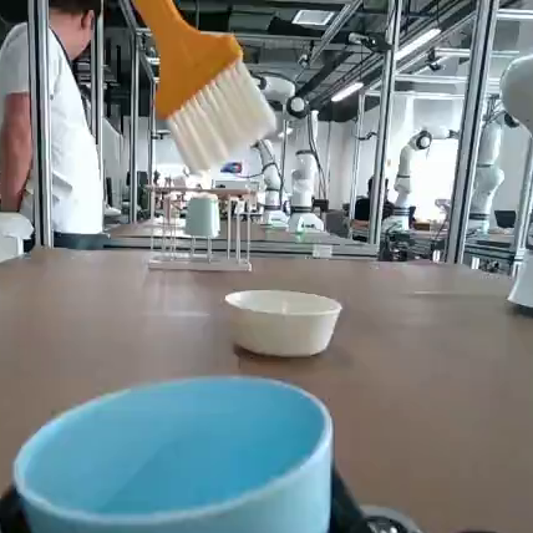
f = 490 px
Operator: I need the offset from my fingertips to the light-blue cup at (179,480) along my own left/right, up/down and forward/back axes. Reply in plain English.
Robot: It needs 0.1 inches to the left, 0.1 inches down and 0.3 inches back.
